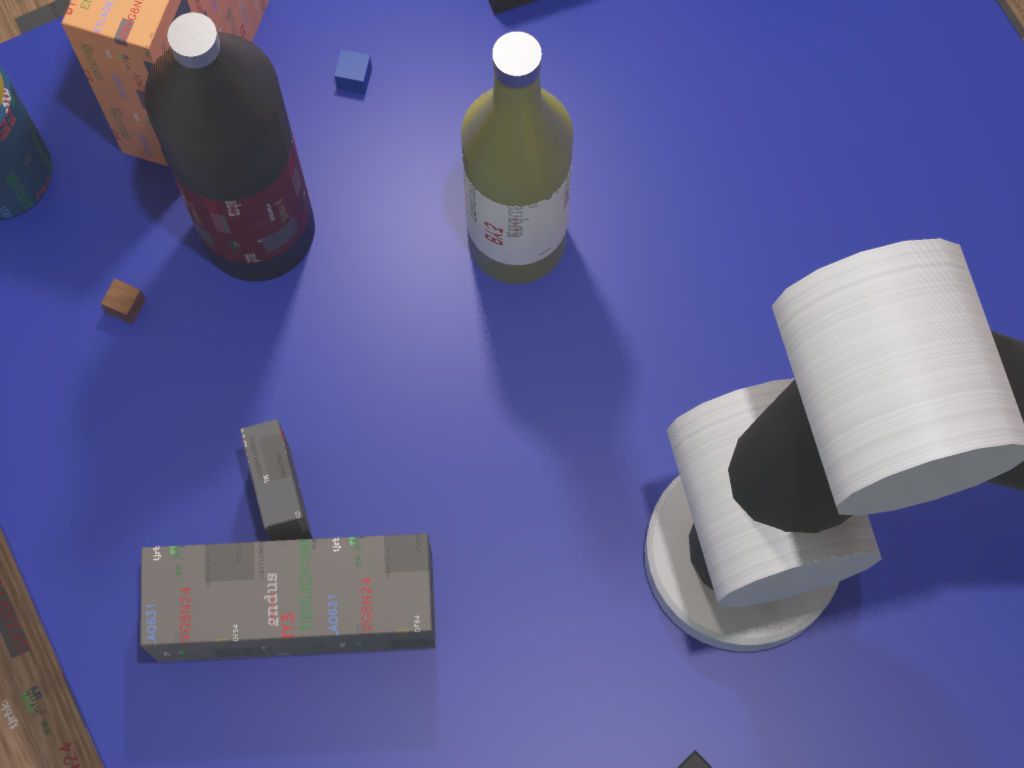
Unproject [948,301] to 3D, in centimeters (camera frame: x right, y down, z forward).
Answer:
(22.6, -4.3, 98.0)

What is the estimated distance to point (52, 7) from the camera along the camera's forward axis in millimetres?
2246

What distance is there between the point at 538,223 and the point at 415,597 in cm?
27.6

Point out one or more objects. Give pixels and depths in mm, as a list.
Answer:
- cube (123, 301): 1418 mm
- bottle (517, 168): 1256 mm

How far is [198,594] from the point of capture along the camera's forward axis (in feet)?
4.273

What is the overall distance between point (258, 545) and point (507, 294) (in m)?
0.281

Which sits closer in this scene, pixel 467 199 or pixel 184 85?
pixel 184 85

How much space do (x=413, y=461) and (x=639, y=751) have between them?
0.268m

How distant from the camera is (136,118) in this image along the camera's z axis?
1.401 m

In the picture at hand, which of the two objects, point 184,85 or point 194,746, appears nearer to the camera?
point 184,85

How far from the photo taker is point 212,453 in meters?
1.405

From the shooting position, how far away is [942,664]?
135.6cm

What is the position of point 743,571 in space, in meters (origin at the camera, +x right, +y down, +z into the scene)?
(0.141, 0.114, 1.155)

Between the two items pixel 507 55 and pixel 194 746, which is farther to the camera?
pixel 194 746

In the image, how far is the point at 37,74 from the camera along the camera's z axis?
1.500 meters

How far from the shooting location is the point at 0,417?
141.4cm

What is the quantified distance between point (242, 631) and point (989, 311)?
0.608 metres

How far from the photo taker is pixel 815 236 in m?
1.456
